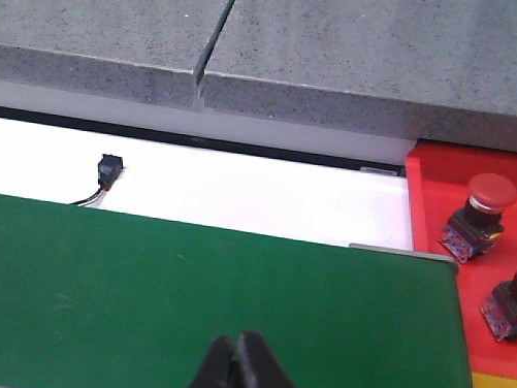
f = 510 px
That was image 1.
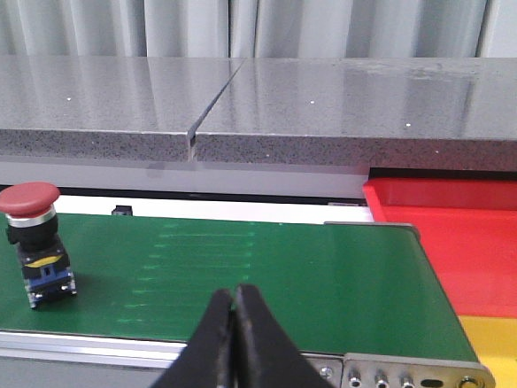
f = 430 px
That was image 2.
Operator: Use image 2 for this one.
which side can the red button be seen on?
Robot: left
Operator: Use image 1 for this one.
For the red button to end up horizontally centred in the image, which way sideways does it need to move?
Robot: left
